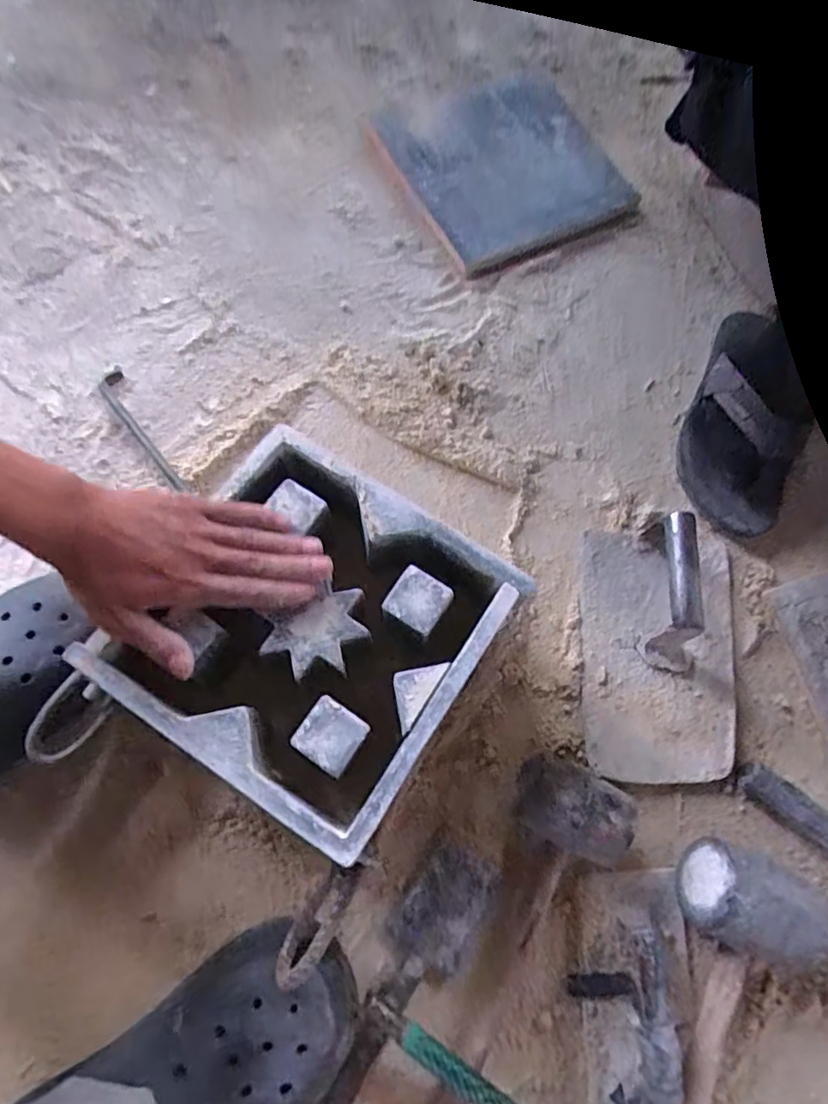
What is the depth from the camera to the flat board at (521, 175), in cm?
73.2
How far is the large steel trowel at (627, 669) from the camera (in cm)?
52.0
